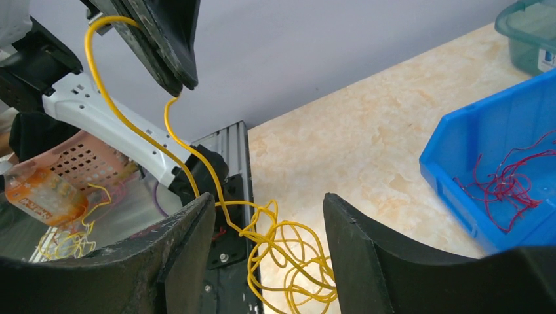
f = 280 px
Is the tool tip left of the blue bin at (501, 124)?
yep
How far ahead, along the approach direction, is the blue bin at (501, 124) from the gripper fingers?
17.8 centimeters
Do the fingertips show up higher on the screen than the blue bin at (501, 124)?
nope
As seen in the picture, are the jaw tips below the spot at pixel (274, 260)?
nope
